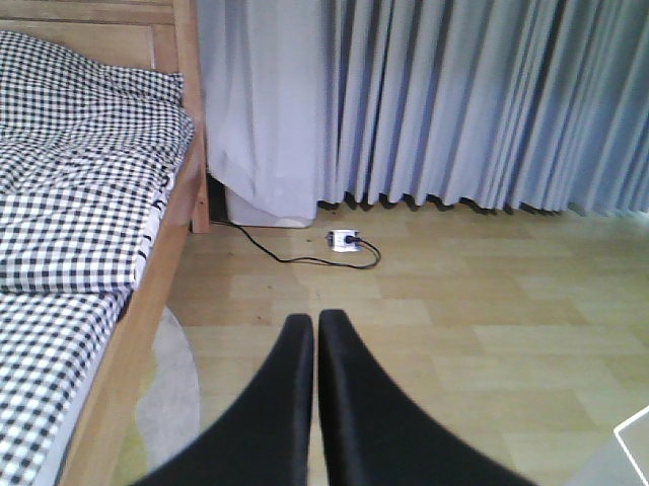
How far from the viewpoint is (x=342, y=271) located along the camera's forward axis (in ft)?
5.68

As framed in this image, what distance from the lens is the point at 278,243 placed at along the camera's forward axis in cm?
186.1

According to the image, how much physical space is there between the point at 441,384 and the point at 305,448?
1.36 metres

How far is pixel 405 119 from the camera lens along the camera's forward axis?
1.94 m

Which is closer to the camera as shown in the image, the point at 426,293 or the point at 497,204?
the point at 426,293

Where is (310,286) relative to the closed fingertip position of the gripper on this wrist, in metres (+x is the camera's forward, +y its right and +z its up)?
(1.535, -0.013, -0.182)

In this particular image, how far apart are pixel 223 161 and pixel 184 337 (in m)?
0.65

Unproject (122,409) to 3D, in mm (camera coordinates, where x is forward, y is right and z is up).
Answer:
(869, -331, -323)

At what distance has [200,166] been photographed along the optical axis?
171.8cm

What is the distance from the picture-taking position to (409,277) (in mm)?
1724

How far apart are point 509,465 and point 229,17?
1.50 meters

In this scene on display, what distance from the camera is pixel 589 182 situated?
6.949 ft

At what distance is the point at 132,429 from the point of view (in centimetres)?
113.2

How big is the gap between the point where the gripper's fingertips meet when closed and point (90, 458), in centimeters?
75.4

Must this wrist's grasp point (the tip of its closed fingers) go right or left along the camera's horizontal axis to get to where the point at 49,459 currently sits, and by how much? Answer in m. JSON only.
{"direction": "left", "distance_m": 0.322}

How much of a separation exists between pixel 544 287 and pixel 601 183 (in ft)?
2.34

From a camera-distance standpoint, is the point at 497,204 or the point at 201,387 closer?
the point at 201,387

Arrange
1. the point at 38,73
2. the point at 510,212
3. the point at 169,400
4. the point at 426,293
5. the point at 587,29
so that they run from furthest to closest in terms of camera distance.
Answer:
the point at 510,212
the point at 587,29
the point at 426,293
the point at 38,73
the point at 169,400

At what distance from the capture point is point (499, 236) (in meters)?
2.00

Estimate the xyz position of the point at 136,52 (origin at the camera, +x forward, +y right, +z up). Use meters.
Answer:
(1.555, -0.549, 0.524)

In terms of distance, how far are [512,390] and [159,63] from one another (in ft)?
4.58

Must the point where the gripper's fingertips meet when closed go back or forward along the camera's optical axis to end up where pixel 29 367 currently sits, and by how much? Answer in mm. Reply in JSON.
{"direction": "forward", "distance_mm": 553}

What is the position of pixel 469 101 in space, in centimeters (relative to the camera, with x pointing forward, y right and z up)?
(192.3, 58.8, 45.9)

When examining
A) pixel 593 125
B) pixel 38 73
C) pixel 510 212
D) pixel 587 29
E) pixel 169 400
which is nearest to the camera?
pixel 169 400

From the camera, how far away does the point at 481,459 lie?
63mm

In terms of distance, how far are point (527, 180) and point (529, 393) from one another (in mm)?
1054

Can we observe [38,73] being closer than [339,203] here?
Yes
